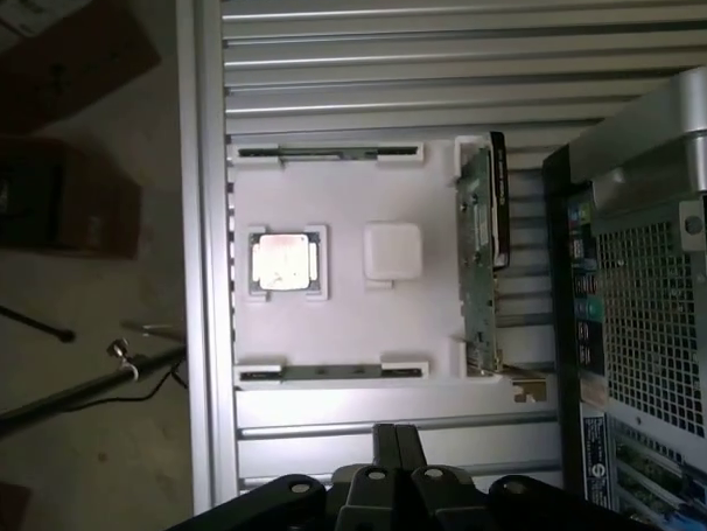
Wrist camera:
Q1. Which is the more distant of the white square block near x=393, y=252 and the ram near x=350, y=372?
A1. ram

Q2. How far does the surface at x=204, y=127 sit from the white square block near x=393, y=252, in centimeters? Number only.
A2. 24.0

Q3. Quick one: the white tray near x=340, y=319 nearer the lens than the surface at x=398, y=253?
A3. no

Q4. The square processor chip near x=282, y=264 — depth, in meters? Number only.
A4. 0.352

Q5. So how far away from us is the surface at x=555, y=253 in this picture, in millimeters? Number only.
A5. 355

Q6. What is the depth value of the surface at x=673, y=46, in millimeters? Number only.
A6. 375

